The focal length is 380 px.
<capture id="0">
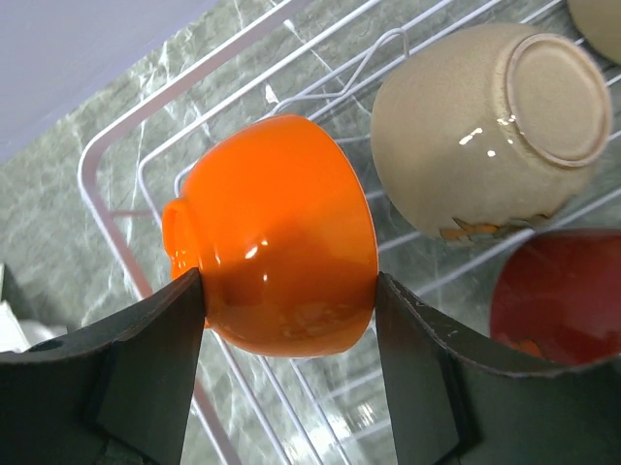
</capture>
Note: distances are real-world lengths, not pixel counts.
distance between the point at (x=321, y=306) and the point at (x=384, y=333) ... 2.4 centimetres
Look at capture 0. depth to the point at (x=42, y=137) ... 33.0 centimetres
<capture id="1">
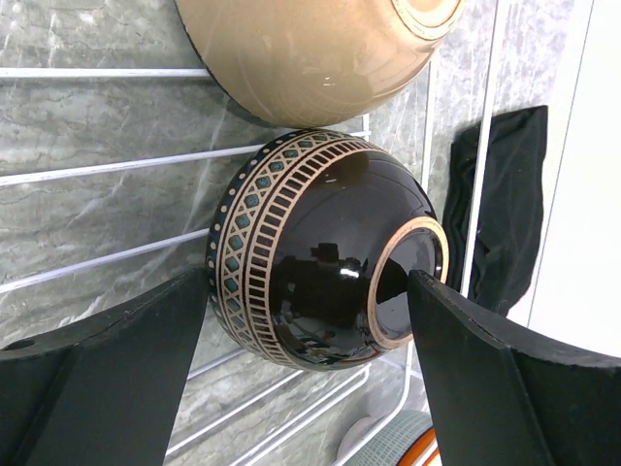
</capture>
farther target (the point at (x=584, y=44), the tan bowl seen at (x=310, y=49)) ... The point at (x=584, y=44)
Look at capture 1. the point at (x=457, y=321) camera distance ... 9.3 centimetres
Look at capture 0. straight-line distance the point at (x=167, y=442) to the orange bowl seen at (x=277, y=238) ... 6.9 centimetres
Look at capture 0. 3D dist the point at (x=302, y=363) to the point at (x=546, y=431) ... 24.8 centimetres
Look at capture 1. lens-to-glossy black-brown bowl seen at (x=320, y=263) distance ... 12.7 centimetres
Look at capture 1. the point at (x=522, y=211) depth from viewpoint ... 36.0 centimetres
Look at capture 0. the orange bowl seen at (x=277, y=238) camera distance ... 13.2 centimetres
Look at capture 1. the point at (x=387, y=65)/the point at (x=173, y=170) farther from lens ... The point at (x=173, y=170)
